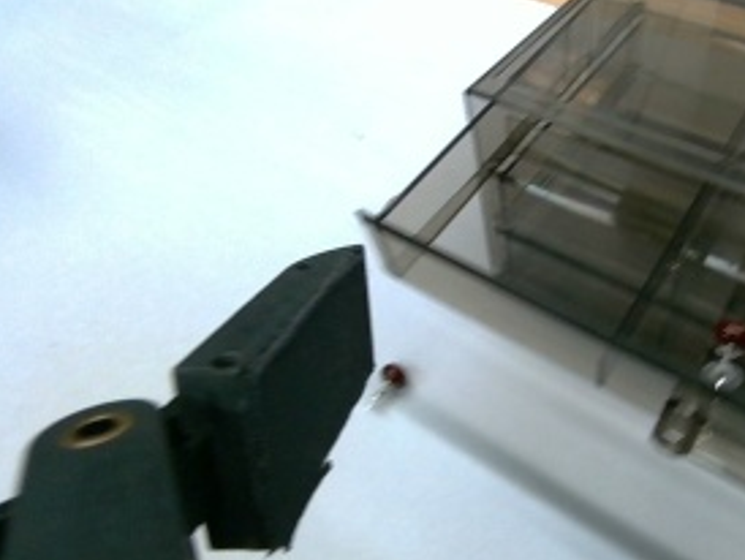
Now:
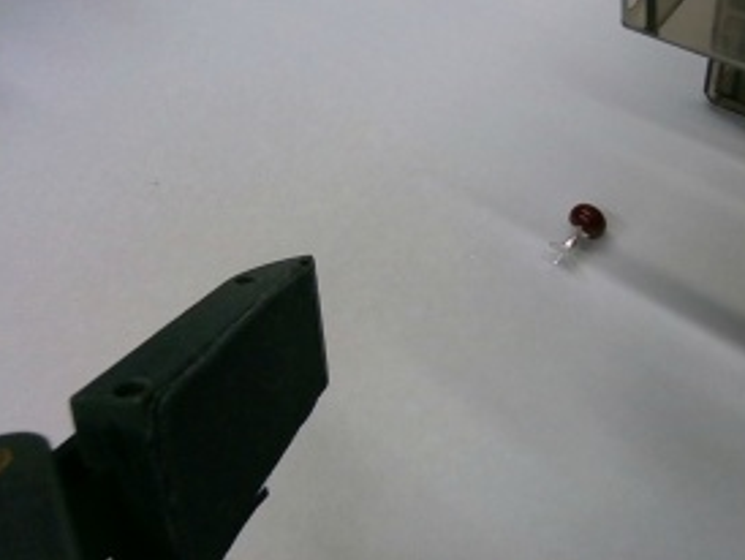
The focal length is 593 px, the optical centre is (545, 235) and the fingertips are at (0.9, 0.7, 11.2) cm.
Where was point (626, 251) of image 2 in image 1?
[424, 396]
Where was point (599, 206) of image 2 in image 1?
[401, 366]
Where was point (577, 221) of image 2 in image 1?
[387, 377]
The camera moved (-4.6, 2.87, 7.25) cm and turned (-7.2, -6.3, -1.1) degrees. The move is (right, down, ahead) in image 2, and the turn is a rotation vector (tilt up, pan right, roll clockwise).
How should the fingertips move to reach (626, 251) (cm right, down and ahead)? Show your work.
Same point in image 1: (424, 396)
Lens distortion: small
Without the rotation = (424, 396) rotated by (7.2, 6.3, 1.1) degrees = (491, 315)
Shift in x = 491 − 626 = -135 px
Pixels from centre = 491 − 545 = -54 px
Depth = (focal length × move right − pixels from centre × move ahead) / shift = (593 × (-4.6) − (-54) × 7.25) / (-135) = (-2727.8 − (-391.5)) / (-135) = -2336.3 / (-135) = 17.3 cm
Right of the camera = (x − centre x) × depth / focal length = (626 − 545) × 17.3 / 593 = 2.4 cm
Down from the camera = (y − centre y) × depth / focal length = (251 − 235) × 17.3 / 593 = 0.5 cm
From the fingertips = (right, down, depth) − fingertips = (2.4, 0.5, 17.3) − (0.9, 0.7, 11.2) = (1.5, -0.2, 6.1) cm
Would closing now pinch that exact spot? no
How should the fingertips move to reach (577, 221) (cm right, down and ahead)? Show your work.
Same point in image 1: (387, 377)
Lens distortion: small
Without the rotation = (387, 377) rotated by (7.2, 6.3, 1.1) degrees = (456, 295)
Shift in x = 456 − 577 = -121 px
Pixels from centre = 456 − 545 = -89 px
Depth = (focal length × move right − pixels from centre × move ahead) / shift = (593 × (-4.6) − (-89) × 7.25) / (-121) = (-2727.8 − (-645.25)) / (-121) = -2082.55 / (-121) = 17.2 cm
Right of the camera = (x − centre x) × depth / focal length = (577 − 545) × 17.2 / 593 = 0.9 cm
Down from the camera = (y − centre y) × depth / focal length = (221 − 235) × 17.2 / 593 = -0.4 cm
From the fingertips = (right, down, depth) − fingertips = (0.9, -0.4, 17.2) − (0.9, 0.7, 11.2) = (0.0, -1.1, 6.0) cm
Would closing now pinch that exact spot? no
